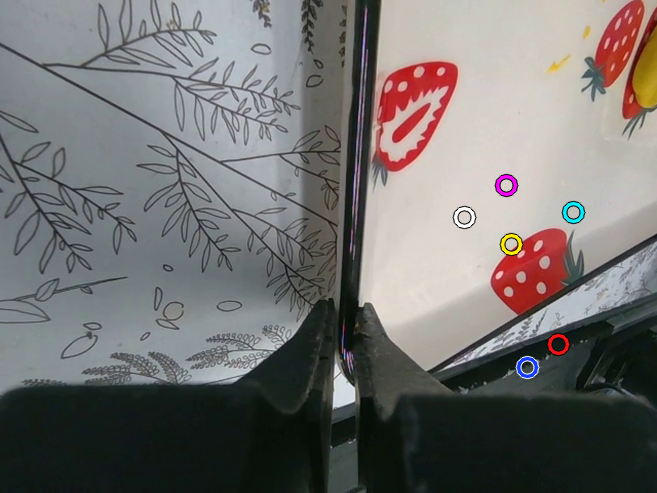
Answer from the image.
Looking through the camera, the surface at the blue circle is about 296 millimeters away.
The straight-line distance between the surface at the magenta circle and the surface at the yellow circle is 37 millimeters.
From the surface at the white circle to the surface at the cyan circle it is 96 millimeters.
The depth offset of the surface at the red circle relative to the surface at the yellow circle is 114 millimeters.
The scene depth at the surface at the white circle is 177 millimeters.
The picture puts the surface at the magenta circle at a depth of 185 millimeters.
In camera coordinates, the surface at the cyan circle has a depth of 233 millimeters.
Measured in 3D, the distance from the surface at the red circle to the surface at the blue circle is 46 millimeters.
